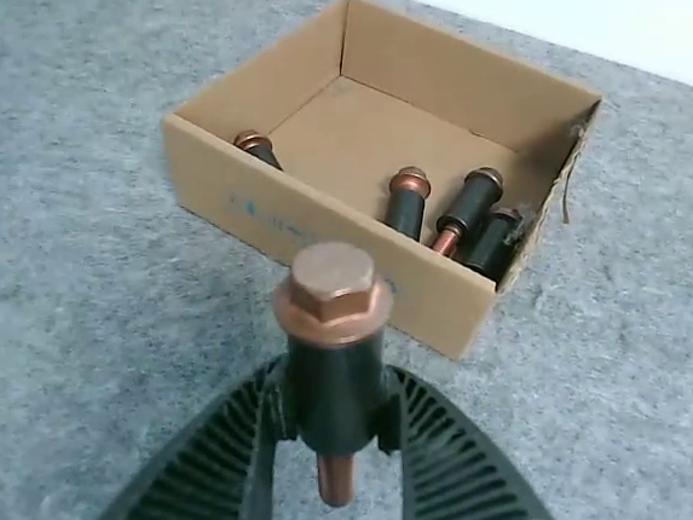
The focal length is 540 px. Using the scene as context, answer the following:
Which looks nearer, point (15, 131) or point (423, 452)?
point (423, 452)

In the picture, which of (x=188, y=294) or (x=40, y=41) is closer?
(x=188, y=294)

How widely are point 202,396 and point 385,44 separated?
0.216 metres

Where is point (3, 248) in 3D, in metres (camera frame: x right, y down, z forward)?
(-0.152, -0.005, 0.250)

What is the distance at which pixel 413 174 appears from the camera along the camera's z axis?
0.269 meters

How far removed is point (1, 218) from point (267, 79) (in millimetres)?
142

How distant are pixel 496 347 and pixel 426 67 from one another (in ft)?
0.544

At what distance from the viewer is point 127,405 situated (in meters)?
0.206

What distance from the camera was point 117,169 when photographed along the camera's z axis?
290mm

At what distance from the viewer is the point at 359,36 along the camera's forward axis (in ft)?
1.040

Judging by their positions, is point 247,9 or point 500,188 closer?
point 500,188

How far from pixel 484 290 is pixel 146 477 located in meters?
0.132

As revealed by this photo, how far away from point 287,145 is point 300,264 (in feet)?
0.728

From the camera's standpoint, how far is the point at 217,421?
0.099m

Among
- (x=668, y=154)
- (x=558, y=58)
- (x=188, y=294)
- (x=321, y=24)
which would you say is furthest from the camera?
(x=558, y=58)

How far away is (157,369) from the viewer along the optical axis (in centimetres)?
21.7

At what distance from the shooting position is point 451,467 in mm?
90

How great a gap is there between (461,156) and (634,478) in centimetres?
18.4

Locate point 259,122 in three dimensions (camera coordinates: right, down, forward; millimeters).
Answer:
(-46, -73, 293)

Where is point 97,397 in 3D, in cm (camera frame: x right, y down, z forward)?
(-9.3, 5.1, 20.8)

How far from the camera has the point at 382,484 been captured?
19.3 centimetres

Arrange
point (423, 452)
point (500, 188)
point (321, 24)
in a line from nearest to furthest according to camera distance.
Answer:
point (423, 452) < point (500, 188) < point (321, 24)

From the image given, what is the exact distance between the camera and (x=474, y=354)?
0.756 feet
